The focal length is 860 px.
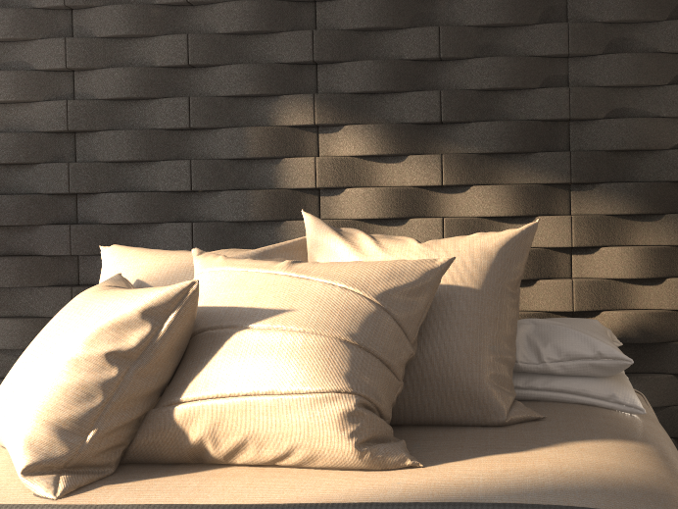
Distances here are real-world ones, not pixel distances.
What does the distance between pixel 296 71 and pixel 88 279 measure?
0.96m

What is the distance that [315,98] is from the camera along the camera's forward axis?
2.73 metres

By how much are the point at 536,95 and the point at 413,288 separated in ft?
3.36

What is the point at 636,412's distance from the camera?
2.12 meters

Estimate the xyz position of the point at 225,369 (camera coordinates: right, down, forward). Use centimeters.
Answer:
(-22, 23, 177)

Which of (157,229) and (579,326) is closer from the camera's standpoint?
(579,326)

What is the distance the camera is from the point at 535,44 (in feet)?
8.54

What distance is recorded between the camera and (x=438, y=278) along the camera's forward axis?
1.93 m

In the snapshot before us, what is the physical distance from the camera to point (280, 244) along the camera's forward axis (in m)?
2.31

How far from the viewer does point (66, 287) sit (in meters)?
2.94

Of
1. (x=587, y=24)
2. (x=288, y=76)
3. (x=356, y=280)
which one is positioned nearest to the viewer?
(x=356, y=280)

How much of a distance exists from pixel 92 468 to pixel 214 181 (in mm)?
1251

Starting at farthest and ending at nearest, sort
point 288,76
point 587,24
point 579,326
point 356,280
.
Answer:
point 288,76, point 587,24, point 579,326, point 356,280

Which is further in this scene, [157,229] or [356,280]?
[157,229]

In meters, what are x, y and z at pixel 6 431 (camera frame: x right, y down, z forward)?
(-0.62, 0.33, 1.77)

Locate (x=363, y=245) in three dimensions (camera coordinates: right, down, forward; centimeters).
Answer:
(6, -2, 217)

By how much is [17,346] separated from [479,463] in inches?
72.1

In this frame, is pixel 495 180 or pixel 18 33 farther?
pixel 18 33

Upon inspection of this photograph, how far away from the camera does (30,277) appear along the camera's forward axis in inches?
117

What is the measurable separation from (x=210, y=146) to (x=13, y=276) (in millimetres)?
757

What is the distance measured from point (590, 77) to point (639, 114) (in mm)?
190

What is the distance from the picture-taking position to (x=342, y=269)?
1901 millimetres

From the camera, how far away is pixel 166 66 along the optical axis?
2849 millimetres
